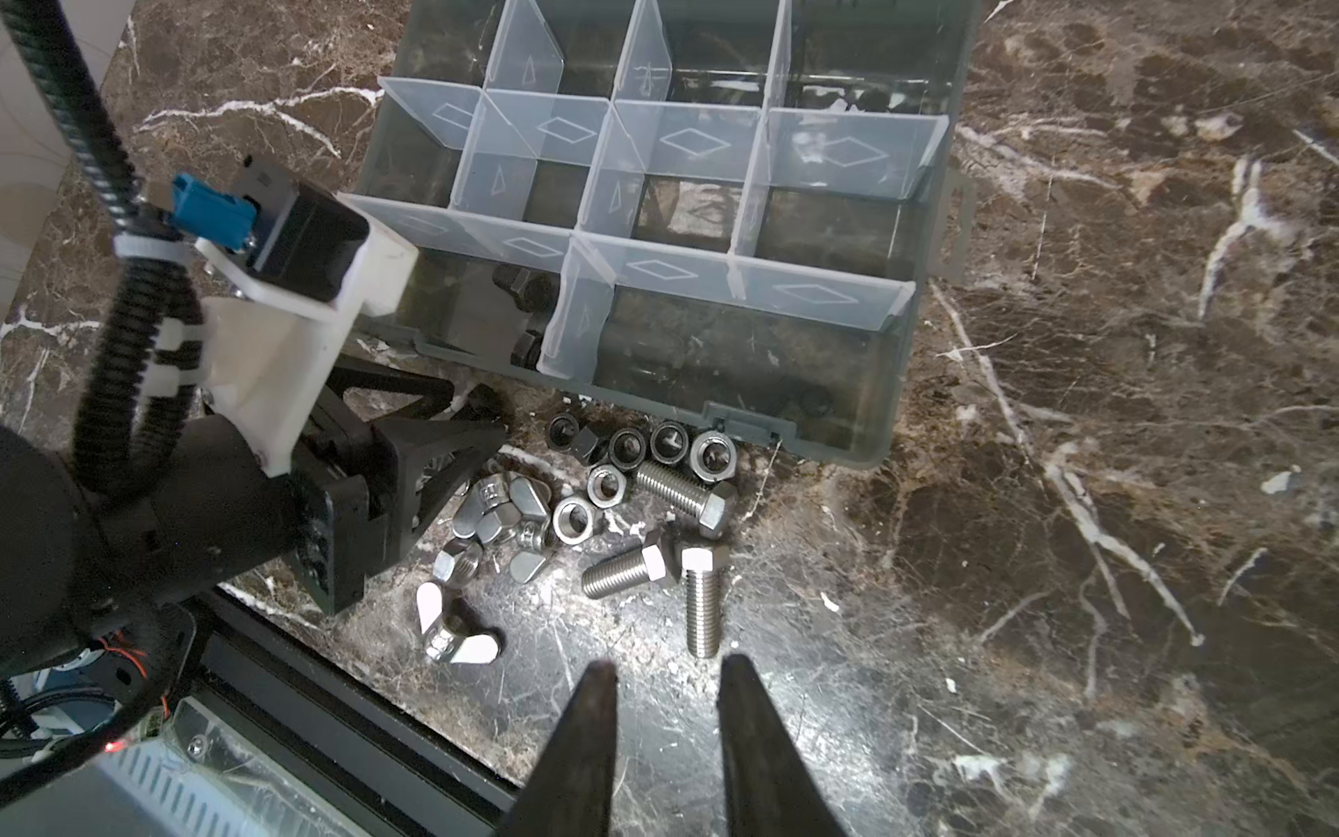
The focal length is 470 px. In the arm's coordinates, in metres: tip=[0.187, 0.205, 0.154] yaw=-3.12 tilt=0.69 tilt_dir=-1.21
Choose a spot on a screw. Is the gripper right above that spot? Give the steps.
Screw: pixel (708, 503)
Spot straight below the gripper: (742, 573)
Error right in the picture ≈ -0.011 m
Error up in the picture ≈ 0.032 m
Picture right, in the arm's axes = (cos(yaw), sin(yaw)) = (cos(-3.12), sin(-3.12)) = (-1.000, -0.022)
Picture up, in the arm's axes = (-sin(yaw), cos(yaw)) = (0.022, -1.000)
Move = error right × picture right + error up × picture up = -0.011 × (-1.000, -0.022) + 0.032 × (0.022, -1.000) = (0.012, -0.032) m
Goal = tip + move = (0.187, 0.205) + (0.012, -0.032) = (0.199, 0.173) m
Distance to move = √(0.012² + (-0.032)²) = 0.034 m
Lined up (within 0.02 m)? 0.034 ≥ 0.02, so no
